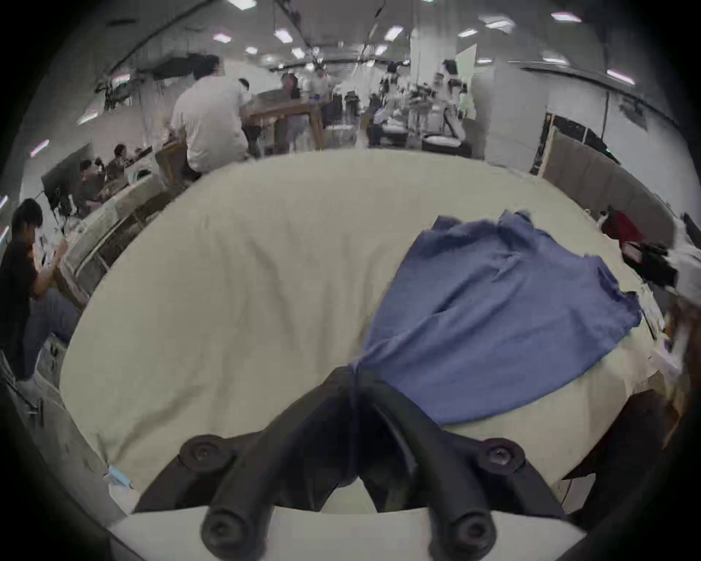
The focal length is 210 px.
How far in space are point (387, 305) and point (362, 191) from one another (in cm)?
34.8

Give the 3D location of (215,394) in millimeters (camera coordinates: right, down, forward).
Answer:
(-145, 122, 170)

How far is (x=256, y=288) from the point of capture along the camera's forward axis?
27.2cm

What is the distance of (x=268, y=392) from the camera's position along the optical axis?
0.178 metres

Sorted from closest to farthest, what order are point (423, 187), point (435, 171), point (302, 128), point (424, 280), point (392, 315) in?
point (392, 315), point (424, 280), point (423, 187), point (435, 171), point (302, 128)

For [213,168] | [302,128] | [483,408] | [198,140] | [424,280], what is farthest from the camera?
[302,128]

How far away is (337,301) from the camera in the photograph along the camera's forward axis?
25.4 centimetres

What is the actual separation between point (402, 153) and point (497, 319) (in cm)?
84.9

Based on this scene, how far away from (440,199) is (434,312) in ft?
1.154

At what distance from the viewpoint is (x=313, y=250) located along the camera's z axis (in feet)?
1.065

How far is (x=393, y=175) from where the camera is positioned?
0.578 m

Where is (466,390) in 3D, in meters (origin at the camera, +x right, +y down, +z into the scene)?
(0.107, 0.102, 0.157)

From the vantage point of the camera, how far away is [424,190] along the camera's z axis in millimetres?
498

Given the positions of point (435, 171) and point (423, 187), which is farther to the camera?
point (435, 171)

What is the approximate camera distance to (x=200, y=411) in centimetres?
15.5

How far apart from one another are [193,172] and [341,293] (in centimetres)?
163.6

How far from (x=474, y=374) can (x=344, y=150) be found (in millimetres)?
991

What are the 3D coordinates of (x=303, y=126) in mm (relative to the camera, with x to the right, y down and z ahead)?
(-559, -1817, 1959)

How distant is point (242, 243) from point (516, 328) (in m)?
0.447

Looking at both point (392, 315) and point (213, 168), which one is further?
point (213, 168)

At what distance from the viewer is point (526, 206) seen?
1.597ft

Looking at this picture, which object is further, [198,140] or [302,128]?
[302,128]

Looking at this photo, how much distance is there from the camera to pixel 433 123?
2570 mm
